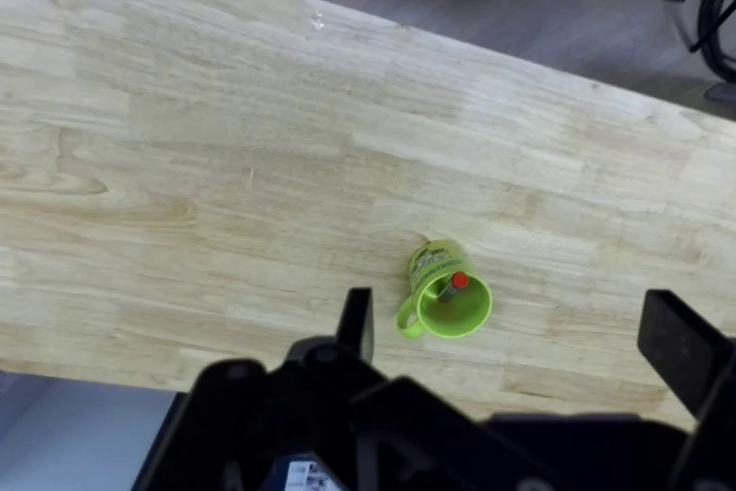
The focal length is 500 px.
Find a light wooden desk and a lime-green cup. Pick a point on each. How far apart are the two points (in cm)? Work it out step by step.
Light wooden desk: at (250, 226), depth: about 58.9 cm
Lime-green cup: at (463, 312), depth: about 59.4 cm
Offset in the image plane: about 27.1 cm
Depth offset = 59.4 - 58.9 = 0.5 cm
Straight-line distance = sqrt(offset in the image plane^2 + depth offset^2) = sqrt(27.1^2 + 0.5^2) = 27.1 cm
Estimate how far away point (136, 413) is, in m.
1.277
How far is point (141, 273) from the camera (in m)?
0.594
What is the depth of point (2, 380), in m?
1.130
